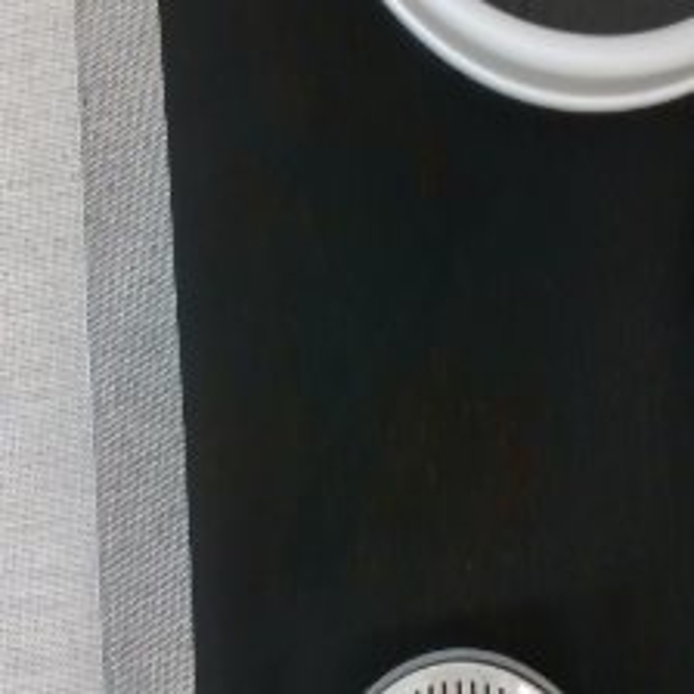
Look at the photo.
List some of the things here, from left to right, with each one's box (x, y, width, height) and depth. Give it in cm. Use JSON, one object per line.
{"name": "gray woven cloth", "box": [0, 0, 192, 694], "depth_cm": 35.2}
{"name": "white plastic ring", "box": [384, 0, 310, 112], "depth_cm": 34.7}

